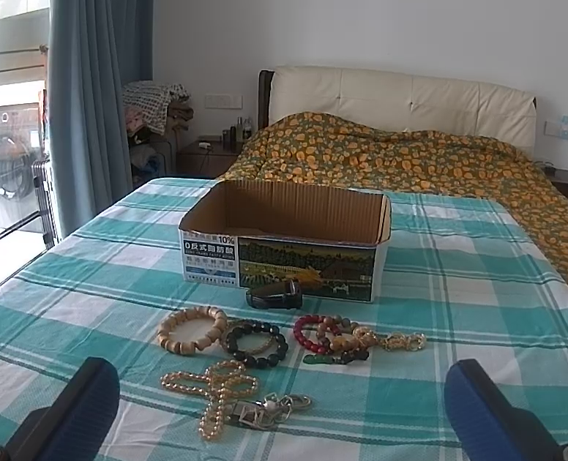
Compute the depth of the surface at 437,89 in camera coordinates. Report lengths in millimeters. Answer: 2497 millimeters.
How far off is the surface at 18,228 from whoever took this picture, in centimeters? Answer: 203.1 centimeters.
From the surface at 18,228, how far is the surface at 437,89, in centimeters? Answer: 247.6 centimeters.
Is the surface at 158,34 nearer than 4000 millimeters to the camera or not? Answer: Yes.
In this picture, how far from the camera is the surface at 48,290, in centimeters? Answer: 59.9 centimeters.
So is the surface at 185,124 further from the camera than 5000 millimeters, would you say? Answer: No.
